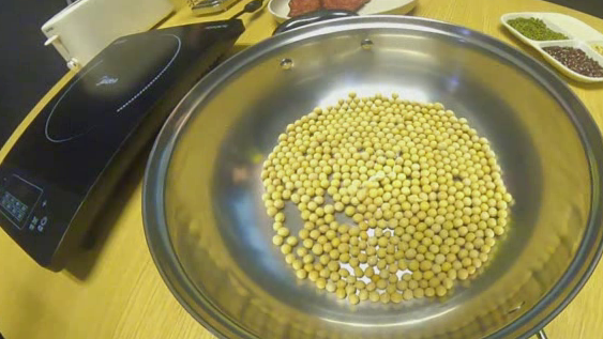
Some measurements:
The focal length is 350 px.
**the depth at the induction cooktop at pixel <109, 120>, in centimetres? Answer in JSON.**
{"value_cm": 29.4}

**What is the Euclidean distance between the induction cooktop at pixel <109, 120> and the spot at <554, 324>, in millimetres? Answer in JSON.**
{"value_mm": 404}

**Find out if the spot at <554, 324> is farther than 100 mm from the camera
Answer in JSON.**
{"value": true}

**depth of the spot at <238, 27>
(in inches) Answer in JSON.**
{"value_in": 14.6}

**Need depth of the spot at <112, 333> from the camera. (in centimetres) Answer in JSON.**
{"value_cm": 21.2}

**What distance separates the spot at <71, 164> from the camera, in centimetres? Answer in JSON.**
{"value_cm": 26.8}

